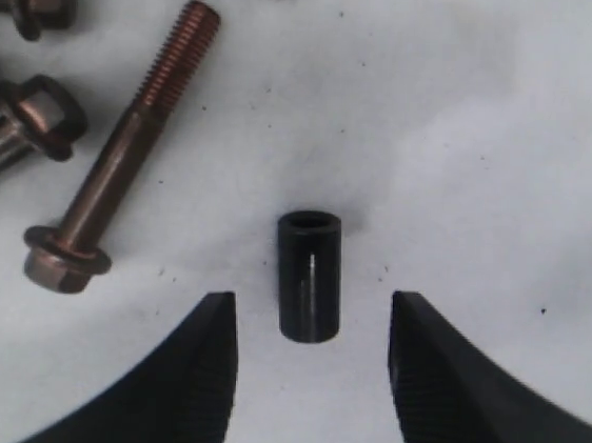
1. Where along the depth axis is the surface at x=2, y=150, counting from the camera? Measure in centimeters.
Somewhere near 10.4 centimeters.
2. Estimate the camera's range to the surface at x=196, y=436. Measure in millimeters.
About 87 millimeters.
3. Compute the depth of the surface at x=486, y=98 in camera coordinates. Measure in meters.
Close to 0.142 meters.
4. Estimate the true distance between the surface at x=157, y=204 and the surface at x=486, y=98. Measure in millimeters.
Close to 92 millimeters.
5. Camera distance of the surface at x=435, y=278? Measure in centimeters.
Roughly 15.8 centimeters.
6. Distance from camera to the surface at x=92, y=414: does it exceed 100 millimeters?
No
